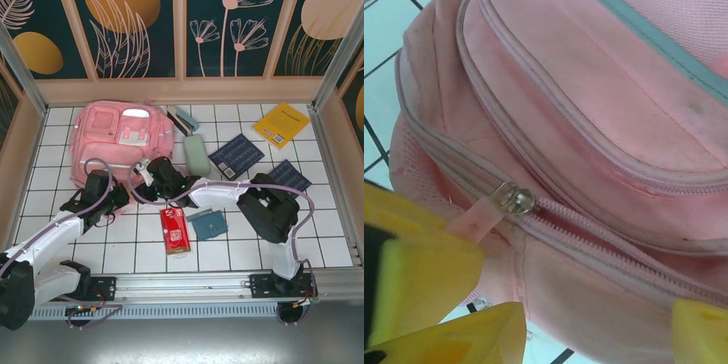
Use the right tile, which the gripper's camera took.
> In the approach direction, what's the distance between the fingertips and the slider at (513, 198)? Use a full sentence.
Along the tool axis, the slider at (513, 198) sits beyond the tool tip by 35 mm.
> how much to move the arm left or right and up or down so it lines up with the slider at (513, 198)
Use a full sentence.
In the wrist camera view, aligning the jaws with the slider at (513, 198) takes a move of 30 mm to the left and 21 mm up.
